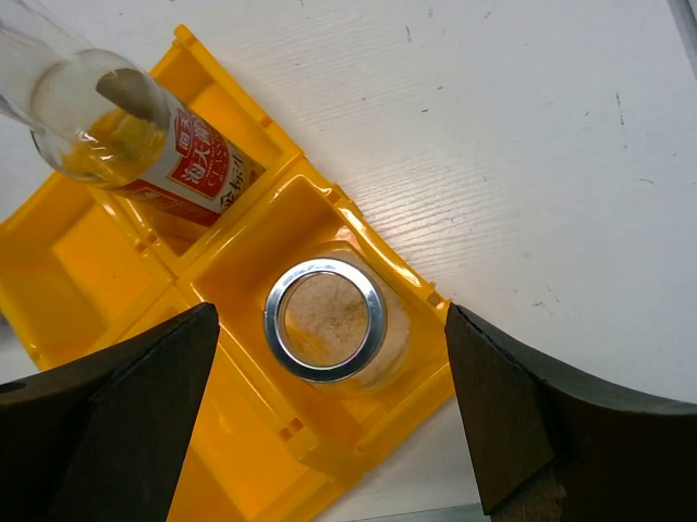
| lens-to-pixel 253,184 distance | 0.28 meters |
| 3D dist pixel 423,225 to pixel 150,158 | 0.20 meters |
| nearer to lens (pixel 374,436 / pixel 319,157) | pixel 374,436 |
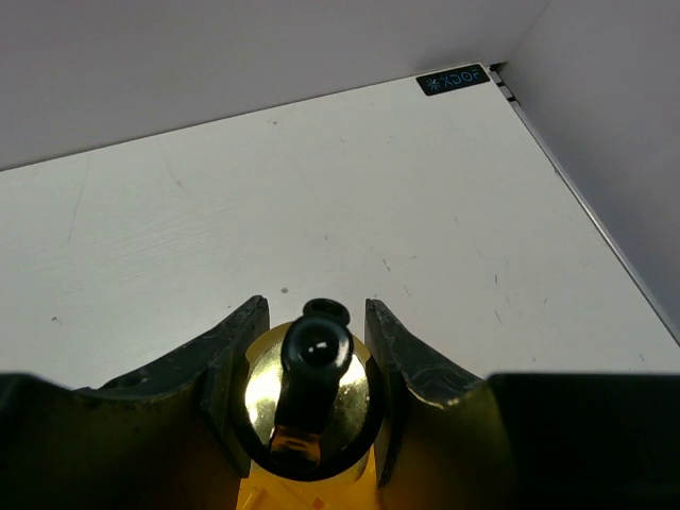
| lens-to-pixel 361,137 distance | 0.50 meters |
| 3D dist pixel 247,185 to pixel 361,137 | 0.15 meters |
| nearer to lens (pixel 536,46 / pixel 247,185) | pixel 247,185 |
